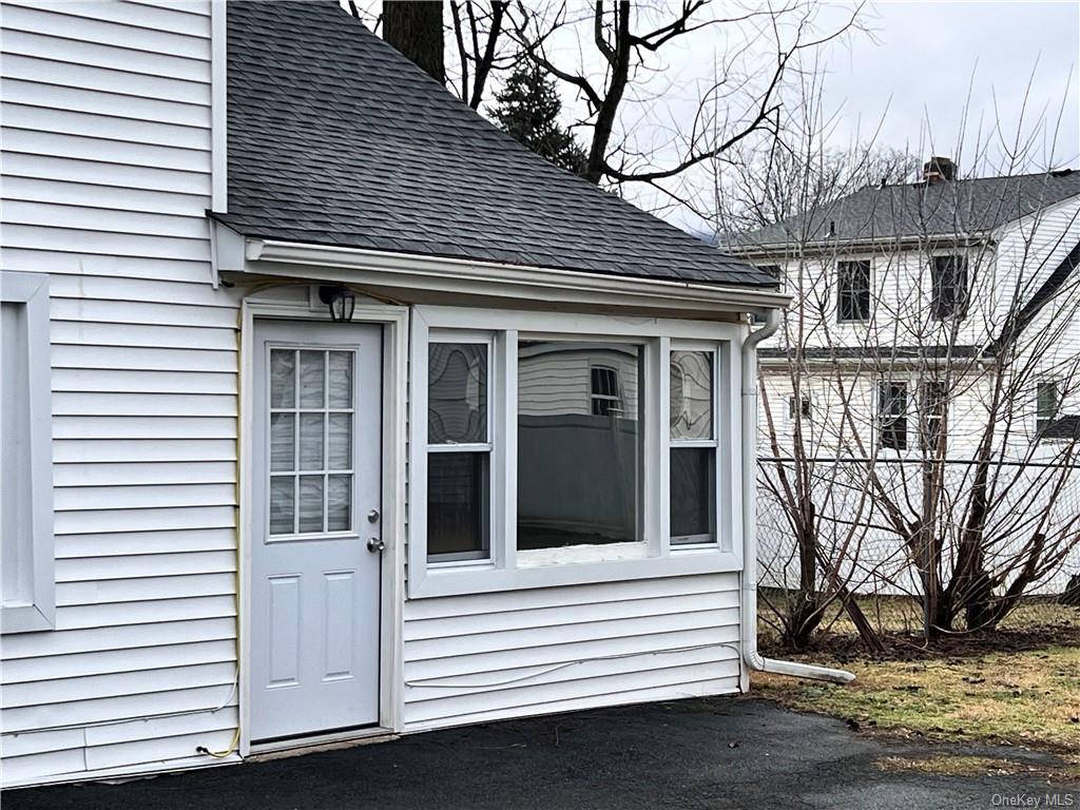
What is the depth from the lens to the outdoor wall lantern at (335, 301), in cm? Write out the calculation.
Edge pixels: (318, 296), (356, 296)
Physical size across the view ≈ 21.2 cm
Apparent size = 356 - 318 = 38 px
Focal length ≈ 1310 px
Distance from the camera = focal length × physical size / apparent size = 1310 × 21.2 / 38 = 730.8 cm
